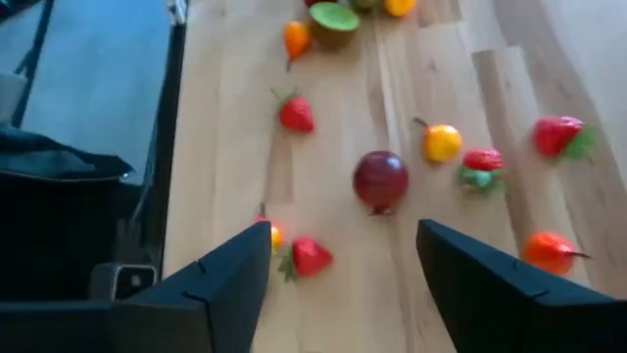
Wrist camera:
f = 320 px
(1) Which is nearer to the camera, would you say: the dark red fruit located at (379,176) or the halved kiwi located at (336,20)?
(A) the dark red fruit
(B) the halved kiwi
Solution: (A) the dark red fruit
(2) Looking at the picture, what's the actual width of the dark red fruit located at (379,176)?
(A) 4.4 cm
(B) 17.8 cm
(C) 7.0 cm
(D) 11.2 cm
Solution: (A) 4.4 cm
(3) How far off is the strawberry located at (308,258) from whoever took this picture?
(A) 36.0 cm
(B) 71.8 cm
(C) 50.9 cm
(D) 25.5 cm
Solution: (D) 25.5 cm
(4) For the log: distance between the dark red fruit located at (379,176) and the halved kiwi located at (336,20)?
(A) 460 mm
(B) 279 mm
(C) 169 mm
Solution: (C) 169 mm
